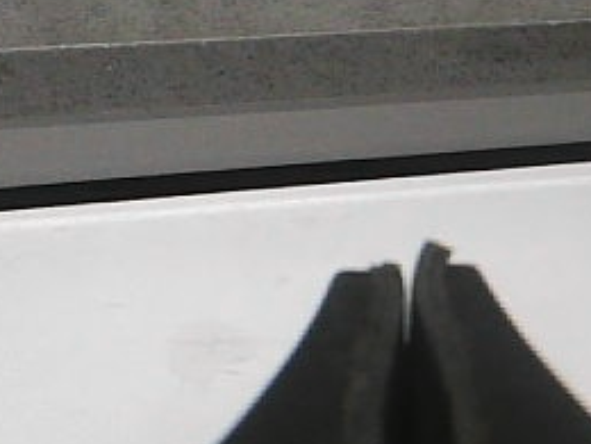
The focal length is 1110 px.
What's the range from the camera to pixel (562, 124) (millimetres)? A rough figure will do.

about 639 mm

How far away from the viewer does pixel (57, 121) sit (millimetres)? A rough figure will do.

about 594 mm

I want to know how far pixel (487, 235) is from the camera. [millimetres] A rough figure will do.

about 590 mm

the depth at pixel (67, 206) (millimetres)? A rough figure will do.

about 620 mm

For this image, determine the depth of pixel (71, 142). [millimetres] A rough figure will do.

about 603 mm

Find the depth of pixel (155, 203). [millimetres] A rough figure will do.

about 620 mm

